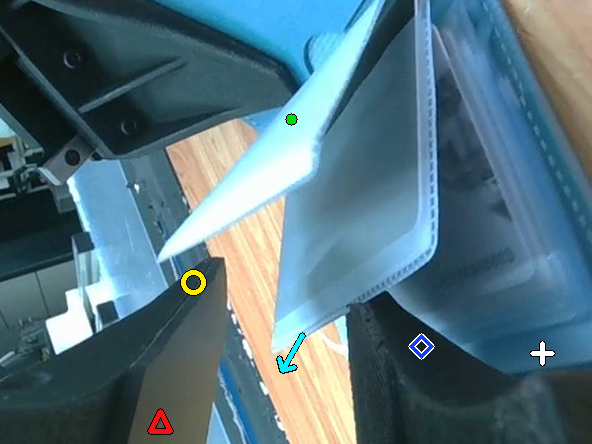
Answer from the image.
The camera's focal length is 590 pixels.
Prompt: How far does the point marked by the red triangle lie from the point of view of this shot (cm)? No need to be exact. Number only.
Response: 8

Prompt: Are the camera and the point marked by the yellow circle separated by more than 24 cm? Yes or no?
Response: No.

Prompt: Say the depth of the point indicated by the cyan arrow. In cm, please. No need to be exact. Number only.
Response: 29

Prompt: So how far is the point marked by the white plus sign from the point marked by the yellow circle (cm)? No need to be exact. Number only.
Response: 7

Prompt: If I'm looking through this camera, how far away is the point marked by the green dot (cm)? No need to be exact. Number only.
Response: 13

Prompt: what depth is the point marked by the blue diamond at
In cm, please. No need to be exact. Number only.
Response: 9

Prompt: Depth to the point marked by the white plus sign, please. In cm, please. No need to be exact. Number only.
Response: 12

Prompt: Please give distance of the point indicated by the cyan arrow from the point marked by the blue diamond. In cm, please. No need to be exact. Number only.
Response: 21

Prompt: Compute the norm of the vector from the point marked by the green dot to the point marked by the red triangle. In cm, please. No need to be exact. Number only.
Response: 7

